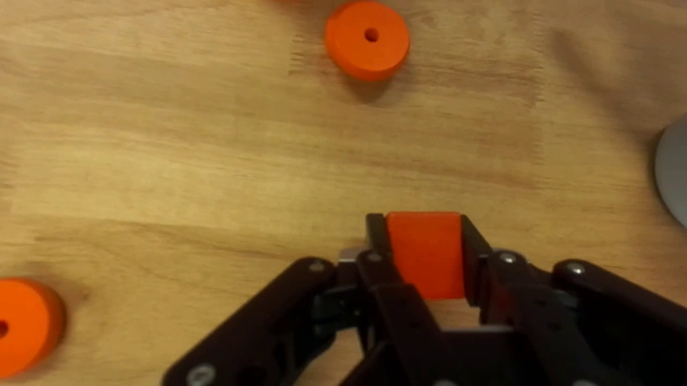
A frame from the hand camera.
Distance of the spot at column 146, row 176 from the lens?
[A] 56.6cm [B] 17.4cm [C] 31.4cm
B
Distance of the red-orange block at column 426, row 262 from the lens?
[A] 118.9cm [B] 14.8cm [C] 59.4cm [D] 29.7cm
B
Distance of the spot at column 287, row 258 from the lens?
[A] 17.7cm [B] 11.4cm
A
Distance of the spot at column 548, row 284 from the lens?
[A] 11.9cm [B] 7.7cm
A
